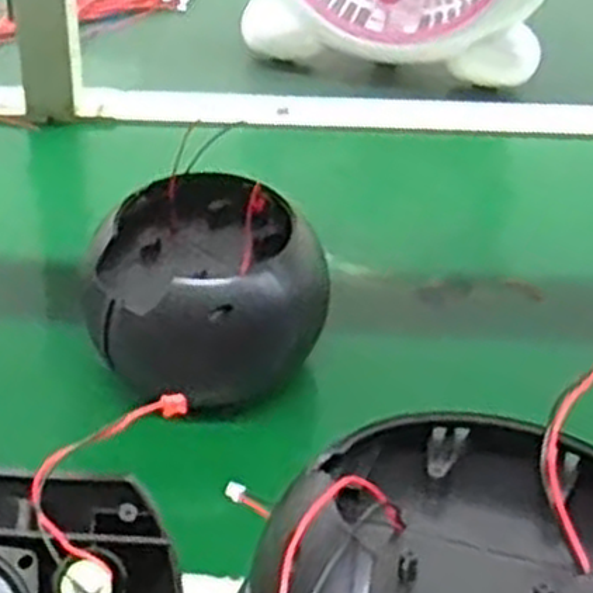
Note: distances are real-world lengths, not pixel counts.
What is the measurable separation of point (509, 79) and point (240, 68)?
0.232 metres

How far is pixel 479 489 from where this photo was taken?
34.8 cm

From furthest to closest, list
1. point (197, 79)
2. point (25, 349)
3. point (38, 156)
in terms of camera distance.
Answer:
1. point (197, 79)
2. point (38, 156)
3. point (25, 349)

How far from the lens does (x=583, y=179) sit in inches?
35.55

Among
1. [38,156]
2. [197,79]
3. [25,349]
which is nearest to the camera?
[25,349]

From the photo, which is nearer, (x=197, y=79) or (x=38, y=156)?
(x=38, y=156)

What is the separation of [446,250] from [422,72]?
167 mm

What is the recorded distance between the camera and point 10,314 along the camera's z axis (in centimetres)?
61.9

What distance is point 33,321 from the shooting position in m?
0.622

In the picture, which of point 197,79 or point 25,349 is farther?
point 197,79

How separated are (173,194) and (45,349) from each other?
136mm

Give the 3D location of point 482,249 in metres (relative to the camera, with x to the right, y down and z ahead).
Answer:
(0.167, -0.043, 0.949)

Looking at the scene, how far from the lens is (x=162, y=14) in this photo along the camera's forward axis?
95.0cm

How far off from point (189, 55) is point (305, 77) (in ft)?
0.350

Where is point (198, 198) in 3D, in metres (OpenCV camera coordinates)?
(-0.054, -0.054, 0.569)

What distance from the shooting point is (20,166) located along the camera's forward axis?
797mm

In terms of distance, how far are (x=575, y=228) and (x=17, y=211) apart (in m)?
0.476

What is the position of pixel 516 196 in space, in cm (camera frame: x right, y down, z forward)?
(19.2, -8.9, 92.3)

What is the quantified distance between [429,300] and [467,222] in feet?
0.310

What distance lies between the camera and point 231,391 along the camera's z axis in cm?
54.9

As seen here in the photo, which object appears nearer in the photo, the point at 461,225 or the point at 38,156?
the point at 38,156

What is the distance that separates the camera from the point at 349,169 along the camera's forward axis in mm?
905

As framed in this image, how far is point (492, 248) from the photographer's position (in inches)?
37.29
